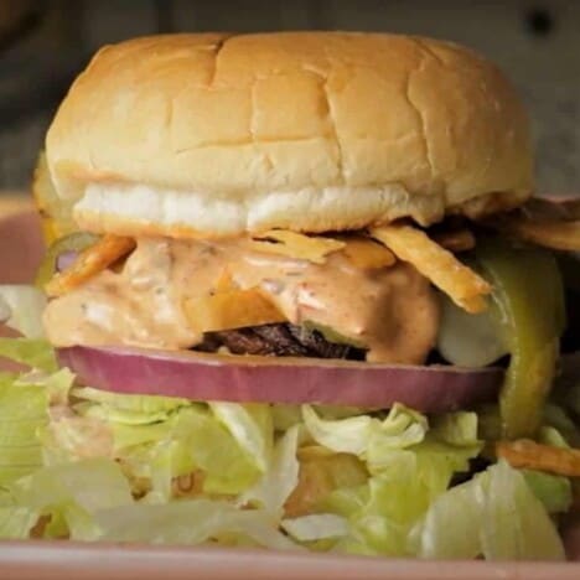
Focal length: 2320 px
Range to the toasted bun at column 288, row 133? 19.1 inches
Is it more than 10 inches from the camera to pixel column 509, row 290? Yes
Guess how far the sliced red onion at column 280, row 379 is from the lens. 19.3 inches
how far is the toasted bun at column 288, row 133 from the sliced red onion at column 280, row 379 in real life 2.1 inches
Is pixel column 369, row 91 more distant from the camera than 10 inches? Yes
